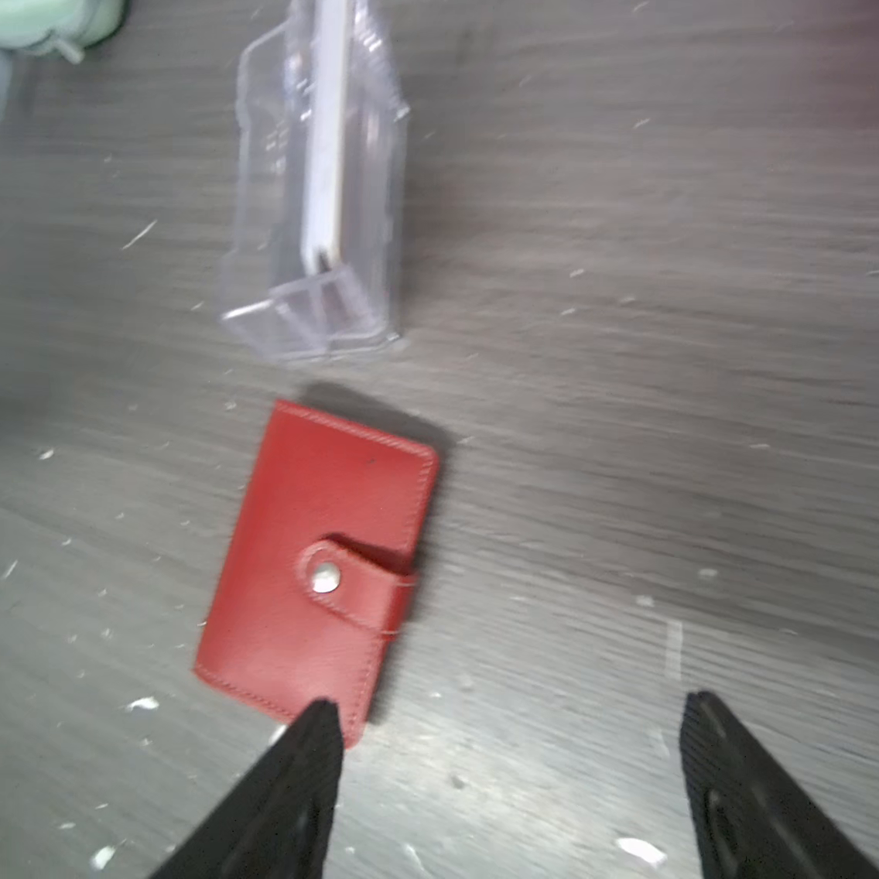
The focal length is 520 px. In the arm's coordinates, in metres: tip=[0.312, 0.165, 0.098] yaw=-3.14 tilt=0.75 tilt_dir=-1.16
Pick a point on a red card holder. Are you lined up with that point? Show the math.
Red card holder: at (309, 606)
Spot straight below the gripper: (595, 635)
Gap right in the image ≈ -0.102 m
Gap up in the image ≈ 0.007 m
Image right, in the arm's axes = (cos(yaw), sin(yaw)) = (cos(-3.14), sin(-3.14)) = (-1.000, -0.002)
Image up, in the arm's axes = (-sin(yaw), cos(yaw)) = (0.002, -1.000)
Move = gap right · image right + gap up · image up = -0.102 · (-1.000, -0.002) + 0.007 · (0.002, -1.000) = (0.102, -0.007) m
Target = tip + move = (0.312, 0.165) + (0.102, -0.007) = (0.414, 0.158) m
Distance to move = √(0.102² + (-0.007)²) = 0.102 m
Lined up (within 0.02 m)? 0.102 ≥ 0.02, so no
